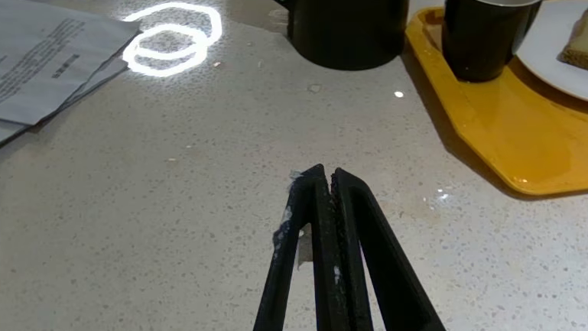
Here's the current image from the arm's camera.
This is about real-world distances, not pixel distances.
- the spot at pixel (493, 130)–the spot at pixel (300, 75) distance: 20.9 centimeters
- the spot at pixel (582, 113)–the spot at pixel (155, 263) distance: 44.3 centimeters
- the spot at pixel (563, 192)–the spot at pixel (111, 152) distance: 41.5 centimeters
- the spot at pixel (300, 75) distance to camera: 55.3 centimeters
- the spot at pixel (381, 40) vs the spot at pixel (563, 192) closest: the spot at pixel (563, 192)
- distant one of the spot at pixel (155, 263), the spot at pixel (582, 113): the spot at pixel (582, 113)
- estimated depth of the spot at pixel (493, 130): 49.3 centimeters
- the spot at pixel (111, 152) camera distance: 47.0 centimeters
